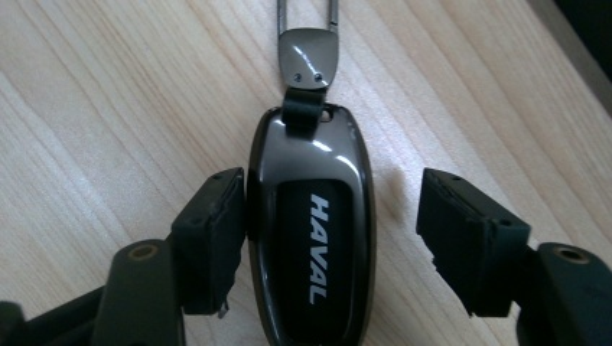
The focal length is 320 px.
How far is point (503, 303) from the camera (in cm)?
6.8
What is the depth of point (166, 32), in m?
0.112
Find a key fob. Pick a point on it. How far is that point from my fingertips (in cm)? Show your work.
Where the fingertips would meet: pixel (330, 191), depth ~ 11.2 cm
Key fob: pixel (311, 224), depth ~ 9.8 cm
Ahead = object depth - fingertip depth = 9.8 - 11.2 = -1.4 cm
Right of the fingertips ~ -0.7 cm
Down from the fingertips ~ 1.0 cm
Total distance = sqrt(ahead**2 + right**2 + down**2) = sqrt((-1.4)**2 + (-0.7)**2 + 1.0**2) = 1.9 cm
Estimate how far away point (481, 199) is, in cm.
7.4
